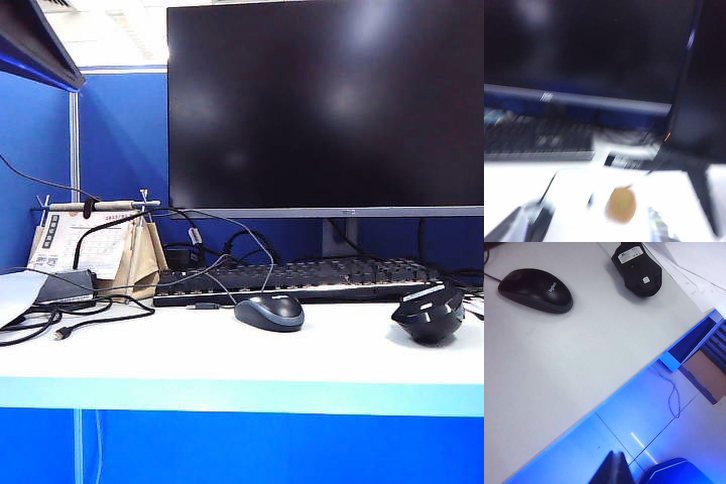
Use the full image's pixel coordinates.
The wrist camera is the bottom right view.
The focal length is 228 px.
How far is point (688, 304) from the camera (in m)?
0.448
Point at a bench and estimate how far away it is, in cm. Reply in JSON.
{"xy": [564, 388], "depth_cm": 31.4}
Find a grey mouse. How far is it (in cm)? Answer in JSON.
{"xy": [536, 288], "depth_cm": 33.6}
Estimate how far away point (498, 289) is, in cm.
34.4
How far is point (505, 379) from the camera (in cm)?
30.1
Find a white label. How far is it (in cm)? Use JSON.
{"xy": [631, 251], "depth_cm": 40.8}
